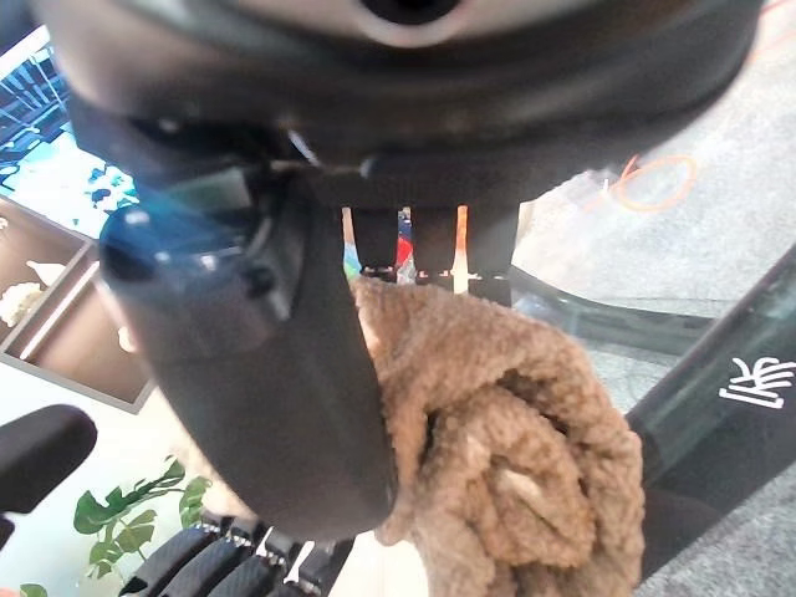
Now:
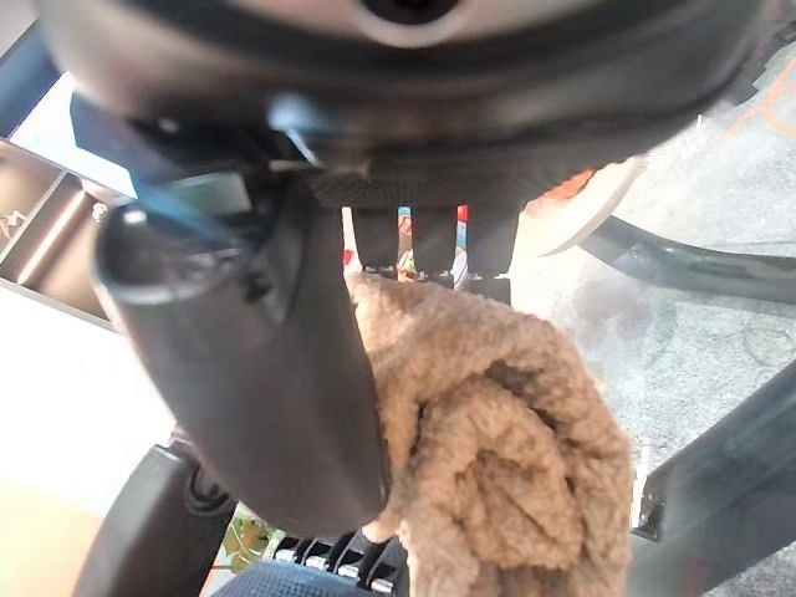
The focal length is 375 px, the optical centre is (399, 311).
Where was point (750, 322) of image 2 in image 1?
[633, 368]
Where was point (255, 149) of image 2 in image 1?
on the gripper
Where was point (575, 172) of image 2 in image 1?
on the gripper
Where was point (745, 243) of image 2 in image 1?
[628, 297]
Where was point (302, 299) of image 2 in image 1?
on the gripper
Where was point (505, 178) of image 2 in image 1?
on the gripper
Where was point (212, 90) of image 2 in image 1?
on the gripper
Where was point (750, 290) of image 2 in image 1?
[631, 339]
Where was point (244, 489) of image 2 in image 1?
on the gripper
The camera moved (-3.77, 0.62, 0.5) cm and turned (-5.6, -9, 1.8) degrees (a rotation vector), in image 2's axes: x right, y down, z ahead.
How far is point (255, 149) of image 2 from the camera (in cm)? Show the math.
In image 1: it moves with the camera, so can't triangulate
Estimated depth ≈ 5.6 cm
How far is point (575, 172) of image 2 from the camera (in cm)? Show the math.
In image 1: it moves with the camera, so can't triangulate
Estimated depth ≈ 6.1 cm
